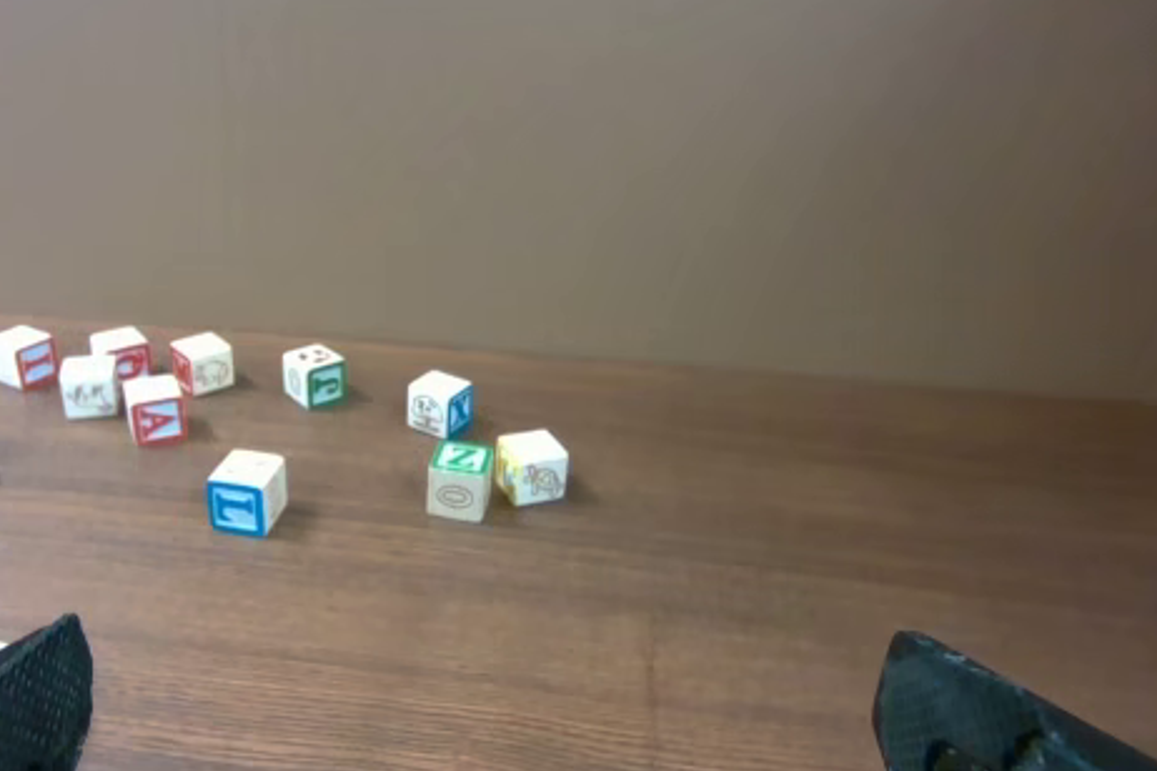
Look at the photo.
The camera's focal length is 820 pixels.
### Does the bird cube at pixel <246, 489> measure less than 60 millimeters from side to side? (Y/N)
Y

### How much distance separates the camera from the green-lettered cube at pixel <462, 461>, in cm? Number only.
43.3

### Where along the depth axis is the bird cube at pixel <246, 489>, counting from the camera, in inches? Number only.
15.9

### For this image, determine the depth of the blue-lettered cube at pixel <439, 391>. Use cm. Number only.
50.8

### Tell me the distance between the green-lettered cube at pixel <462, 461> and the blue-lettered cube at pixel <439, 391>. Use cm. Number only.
8.5

